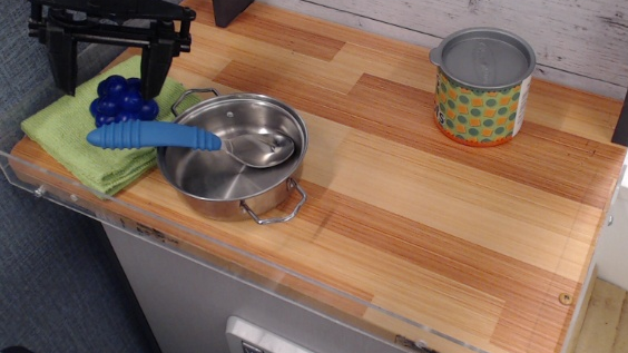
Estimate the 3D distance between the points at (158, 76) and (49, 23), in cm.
7.4
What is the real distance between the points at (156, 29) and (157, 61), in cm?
2.3
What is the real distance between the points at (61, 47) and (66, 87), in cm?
3.1
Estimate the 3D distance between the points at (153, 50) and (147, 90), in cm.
3.3
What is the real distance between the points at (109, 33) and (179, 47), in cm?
4.5
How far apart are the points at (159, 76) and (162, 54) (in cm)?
1.8
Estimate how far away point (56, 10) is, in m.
0.429
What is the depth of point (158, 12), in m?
0.440
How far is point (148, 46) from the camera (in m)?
0.447
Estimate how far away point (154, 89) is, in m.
0.466
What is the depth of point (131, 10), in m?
0.428
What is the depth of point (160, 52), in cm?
44.9
